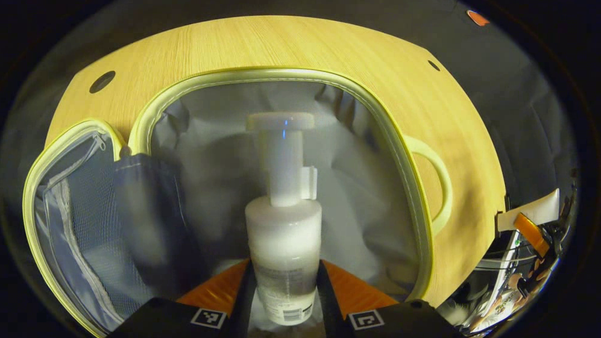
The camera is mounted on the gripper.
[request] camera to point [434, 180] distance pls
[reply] Around 286 millimetres.
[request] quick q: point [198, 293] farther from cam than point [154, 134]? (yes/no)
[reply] no
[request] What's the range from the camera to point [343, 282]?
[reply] 99 millimetres.
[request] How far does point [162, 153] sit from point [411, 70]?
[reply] They're about 540 millimetres apart.
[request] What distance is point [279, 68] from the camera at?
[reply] It's 161 millimetres away.
